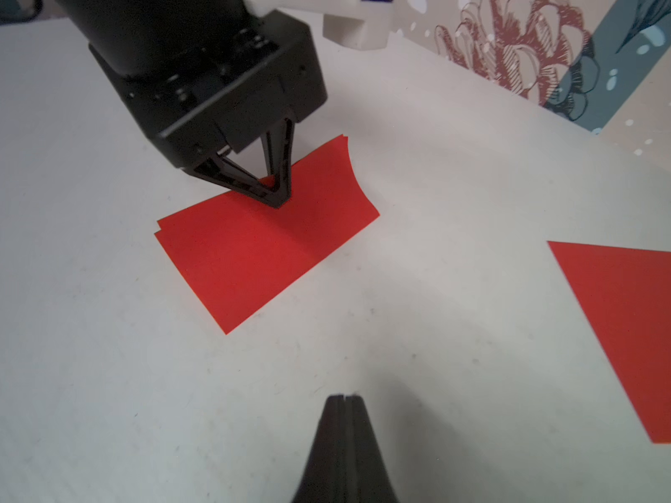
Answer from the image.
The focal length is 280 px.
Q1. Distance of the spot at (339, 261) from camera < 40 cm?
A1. Yes

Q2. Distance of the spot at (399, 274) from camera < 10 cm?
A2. No

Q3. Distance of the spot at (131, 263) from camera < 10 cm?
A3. No

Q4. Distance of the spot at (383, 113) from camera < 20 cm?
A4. No

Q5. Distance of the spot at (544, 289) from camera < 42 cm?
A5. Yes

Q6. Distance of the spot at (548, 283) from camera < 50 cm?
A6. Yes

